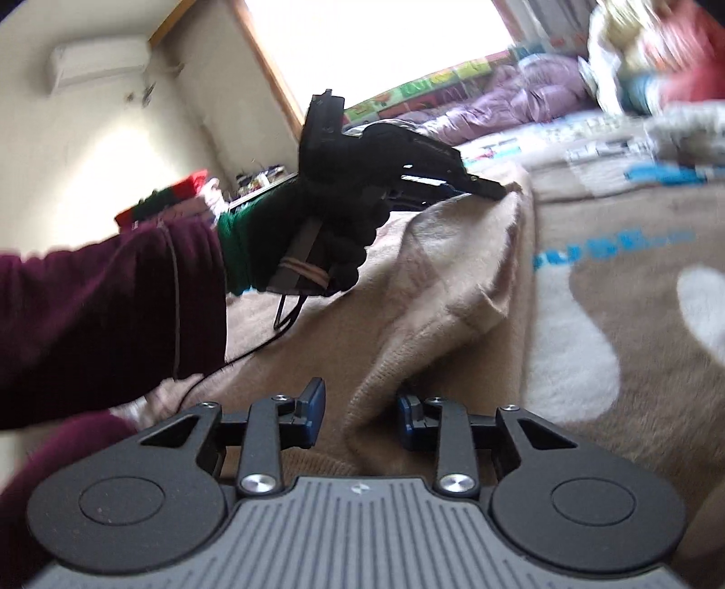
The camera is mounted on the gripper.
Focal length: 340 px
1. camera to the spot at pixel x=172, y=437 longer than camera to the spot at pixel x=564, y=366? Return JSON.
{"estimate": false}
2. Taking 40 inches as the threshold, is the spot at pixel x=384, y=89 beyond it from the camera? Return JSON.
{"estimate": true}
3. Compare the depth of the spot at pixel x=213, y=104 and the spot at pixel x=203, y=350; which is closer to the camera? Return JSON.
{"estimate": "spot at pixel x=203, y=350"}
4. How far does the camera sit from the spot at pixel x=187, y=419? Use inches. No need to be exact. Return JSON.
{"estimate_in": 3}
5. The spot at pixel x=559, y=74 is how far from the camera? Use inches. No need to be exact. Return JSON.
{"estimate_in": 40}
